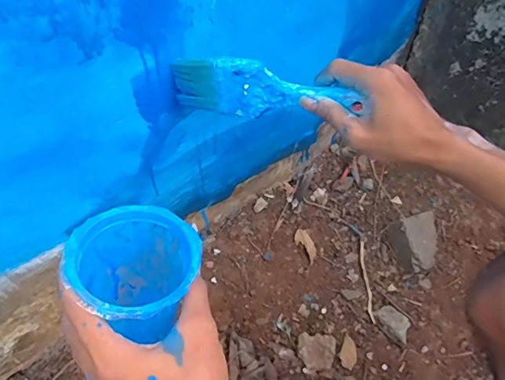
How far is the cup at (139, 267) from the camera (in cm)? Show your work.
Edge pixels: (170, 211), (112, 329)
Physical size across the view ~ 10.6 cm
Apparent size = sqrt((170 - 112)**2 + (329 - 211)**2) = 131 px
Focal length ~ 450 px
Depth = focal length * physical size / apparent size = 450 * 10.6 / 131 = 36.4 cm
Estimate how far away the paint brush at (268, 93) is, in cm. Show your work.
Edge pixels: (173, 77), (364, 105)
Physical size across the view ~ 18.8 cm
Apparent size = sqrt((364 - 173)**2 + (105 - 77)**2) = 193 px
Depth = focal length * physical size / apparent size = 450 * 18.8 / 193 = 43.8 cm
